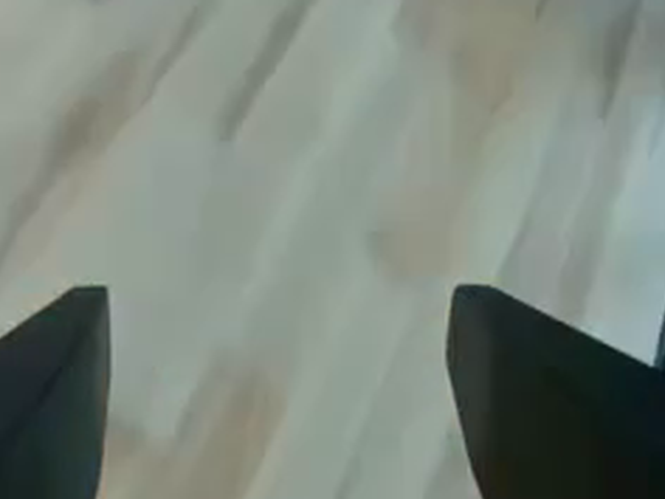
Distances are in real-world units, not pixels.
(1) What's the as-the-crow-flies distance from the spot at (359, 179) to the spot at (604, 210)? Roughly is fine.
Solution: 212mm
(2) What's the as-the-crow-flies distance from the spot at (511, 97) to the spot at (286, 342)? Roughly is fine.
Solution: 235mm
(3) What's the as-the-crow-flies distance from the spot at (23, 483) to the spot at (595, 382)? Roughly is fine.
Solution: 49mm
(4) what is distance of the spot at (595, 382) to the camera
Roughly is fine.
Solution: 84mm
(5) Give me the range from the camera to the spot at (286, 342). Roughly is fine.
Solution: 415mm
